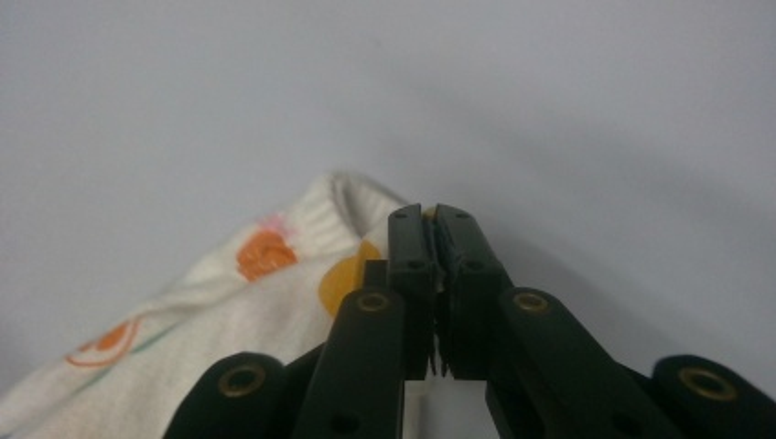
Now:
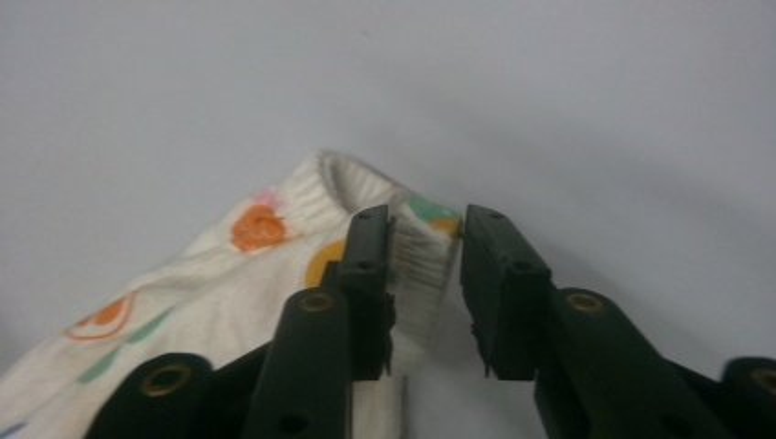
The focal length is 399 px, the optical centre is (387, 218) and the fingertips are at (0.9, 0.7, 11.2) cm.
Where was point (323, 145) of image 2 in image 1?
[331, 165]
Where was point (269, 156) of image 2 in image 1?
[275, 176]
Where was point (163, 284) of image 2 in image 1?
[168, 310]
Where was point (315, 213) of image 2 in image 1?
[329, 242]
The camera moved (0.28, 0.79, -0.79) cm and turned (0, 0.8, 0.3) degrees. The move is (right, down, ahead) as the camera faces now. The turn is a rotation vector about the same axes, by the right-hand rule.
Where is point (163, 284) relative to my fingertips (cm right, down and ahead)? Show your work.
Same point in image 1: (168, 310)
Lens distortion: small
Without the rotation = (168, 310) rotated by (0, -0.8, -0.3) degrees = (161, 312)
Disparity in y = 312 - 284 = 28 px
Pixels from centre = 312 - 218 = 94 px
Depth = (focal length * move down - pixels from centre * move ahead) / disparity = (399 * 0.79 - 94 * (-0.79)) / 28 = (315.21 - (-74.26)) / 28 = 389.47 / 28 = 13.9 cm
Right of the camera = (x - centre x) * depth / focal length = (163 - 387) * 13.9 / 399 = -7.8 cm
Down from the camera = (y - centre y) * depth / focal length = (284 - 218) * 13.9 / 399 = 2.3 cm
From the fingertips = (right, down, depth) - fingertips = (-7.8, 2.3, 13.9) - (0.9, 0.7, 11.2) = (-8.7, 1.6, 2.7) cm
Would the fingertips close on that exact spot? no
